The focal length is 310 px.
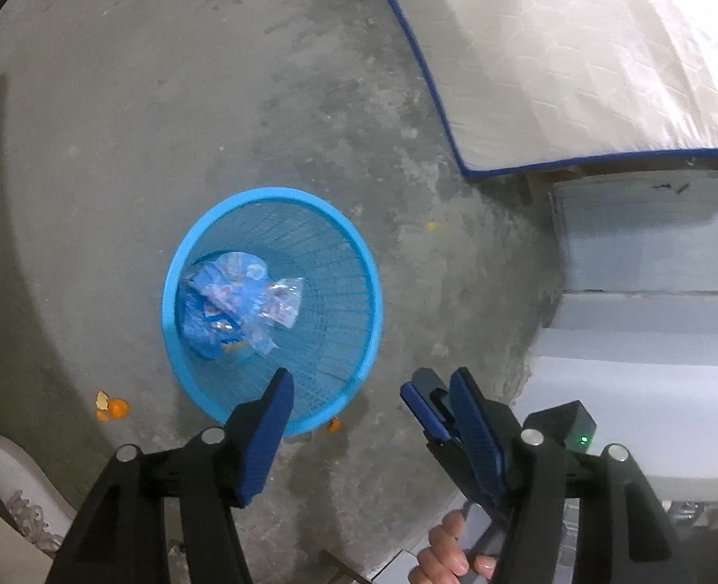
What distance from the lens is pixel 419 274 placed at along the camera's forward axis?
76.6 cm

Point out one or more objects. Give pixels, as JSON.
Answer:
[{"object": "white shoe", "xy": [17, 481]}, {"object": "white mattress", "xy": [597, 59]}, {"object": "blue mesh basket", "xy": [333, 262]}, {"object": "crumpled blue plastic bag", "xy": [205, 313]}]

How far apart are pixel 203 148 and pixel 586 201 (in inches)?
88.23

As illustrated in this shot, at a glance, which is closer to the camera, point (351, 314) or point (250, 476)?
point (250, 476)

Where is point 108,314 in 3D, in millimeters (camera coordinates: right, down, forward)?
(-344, 28, 328)

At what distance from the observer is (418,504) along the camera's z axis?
2.619 ft

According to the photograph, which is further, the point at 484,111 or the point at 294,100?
the point at 484,111

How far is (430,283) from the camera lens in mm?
800

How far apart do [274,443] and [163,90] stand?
54.2 cm

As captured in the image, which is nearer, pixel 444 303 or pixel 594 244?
pixel 444 303

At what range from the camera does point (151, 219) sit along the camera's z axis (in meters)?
0.37

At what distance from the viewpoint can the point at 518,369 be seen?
4.256 ft

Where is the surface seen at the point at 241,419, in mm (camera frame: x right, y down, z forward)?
(-36, 39, 86)

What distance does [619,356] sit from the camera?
1.14 metres

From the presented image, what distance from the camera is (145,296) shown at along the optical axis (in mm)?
367

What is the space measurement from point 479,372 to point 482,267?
0.36 metres

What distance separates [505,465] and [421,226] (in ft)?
2.46

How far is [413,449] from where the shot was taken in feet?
2.52
